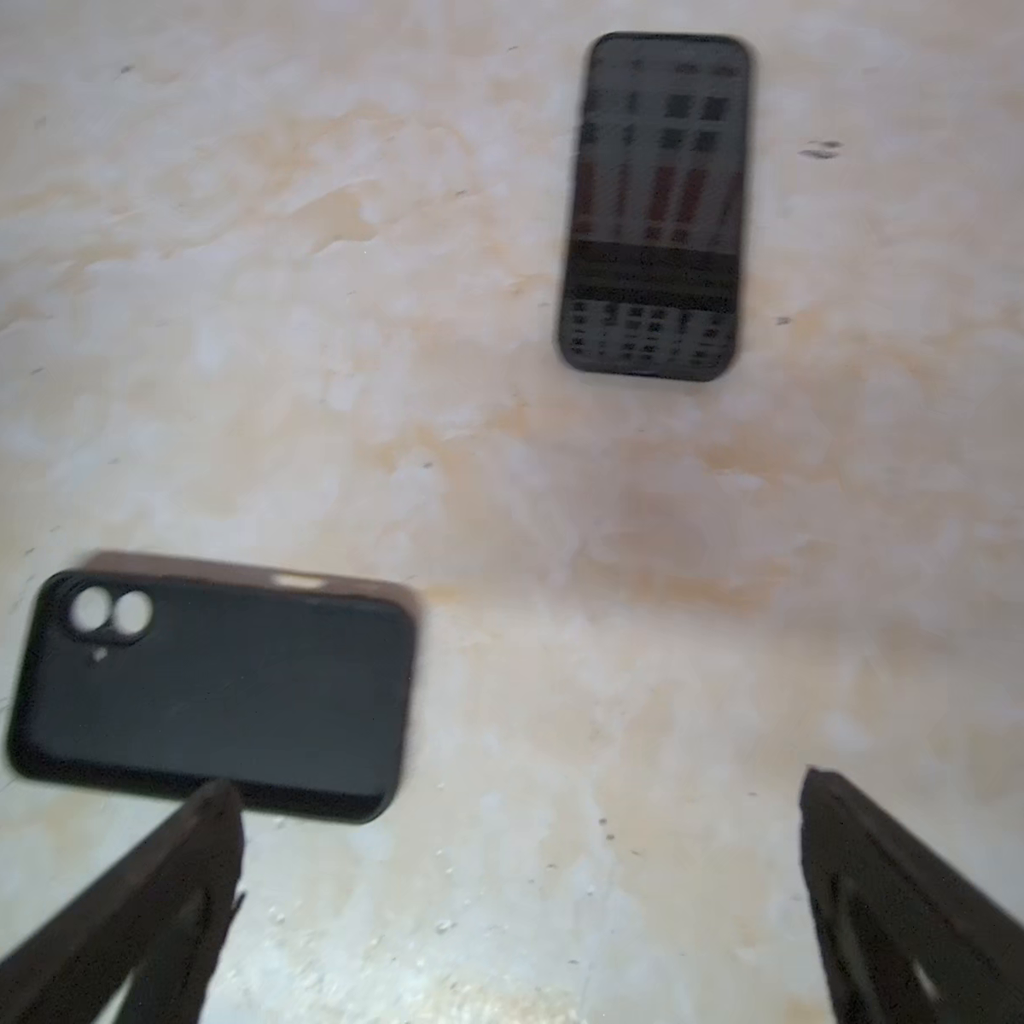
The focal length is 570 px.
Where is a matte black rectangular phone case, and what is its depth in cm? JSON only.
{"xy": [257, 688], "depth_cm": 21.9}
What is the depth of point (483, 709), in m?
0.214
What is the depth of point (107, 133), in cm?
27.8
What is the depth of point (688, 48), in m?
0.251
